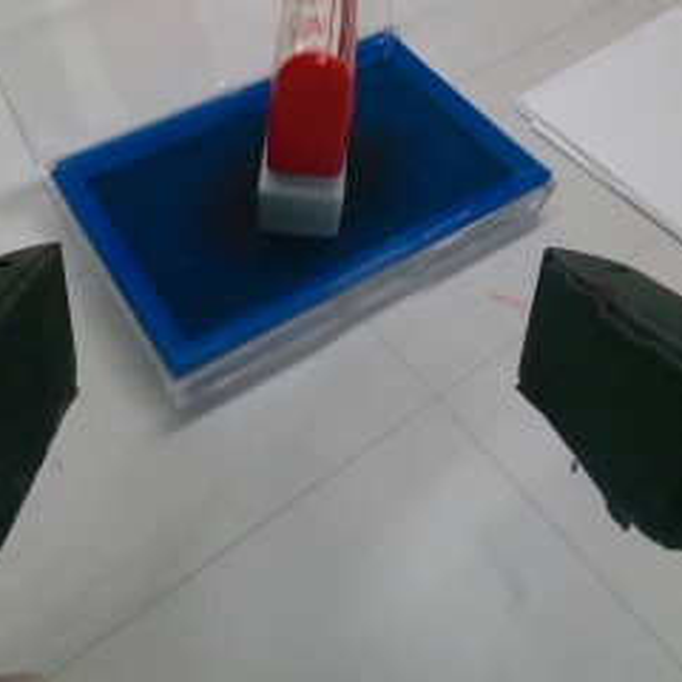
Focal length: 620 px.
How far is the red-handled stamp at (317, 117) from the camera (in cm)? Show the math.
Real span ≈ 2.1 cm
Opposite edges: (267, 111), (351, 121)
Apparent span = √((351 − 267)² + (121 − 111)²) = 85 px
Distance = focal length × real span ÷ apparent span = 620 × 2.1 ÷ 85 = 15.3 cm
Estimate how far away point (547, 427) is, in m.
0.167
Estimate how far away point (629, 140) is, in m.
0.218
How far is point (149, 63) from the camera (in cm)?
23.8
